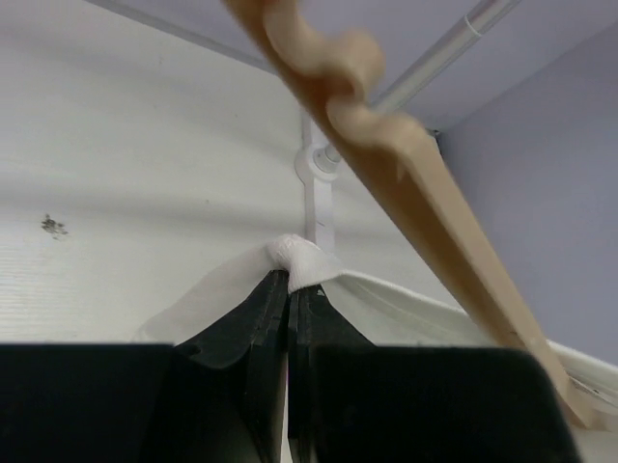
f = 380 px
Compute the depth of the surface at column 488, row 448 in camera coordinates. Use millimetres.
29 mm.
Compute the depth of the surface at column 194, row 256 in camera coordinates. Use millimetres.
371 mm.
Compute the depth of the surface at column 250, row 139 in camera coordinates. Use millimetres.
465 mm.
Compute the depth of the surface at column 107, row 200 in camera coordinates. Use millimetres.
340 mm.
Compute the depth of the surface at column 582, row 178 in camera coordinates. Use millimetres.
581 mm.
